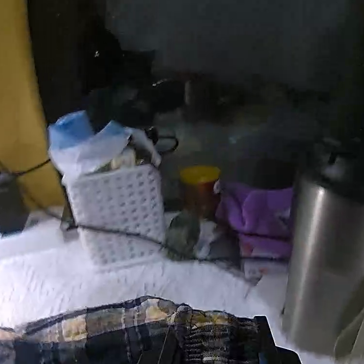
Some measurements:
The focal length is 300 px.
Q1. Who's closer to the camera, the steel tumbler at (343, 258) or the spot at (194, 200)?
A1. The steel tumbler at (343, 258)

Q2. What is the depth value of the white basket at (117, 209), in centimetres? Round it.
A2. Roughly 29 centimetres

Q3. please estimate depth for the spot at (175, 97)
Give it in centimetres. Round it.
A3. Roughly 39 centimetres

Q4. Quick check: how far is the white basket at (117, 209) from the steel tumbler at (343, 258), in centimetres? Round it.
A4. Roughly 21 centimetres

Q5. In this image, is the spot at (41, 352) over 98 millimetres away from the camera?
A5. Yes

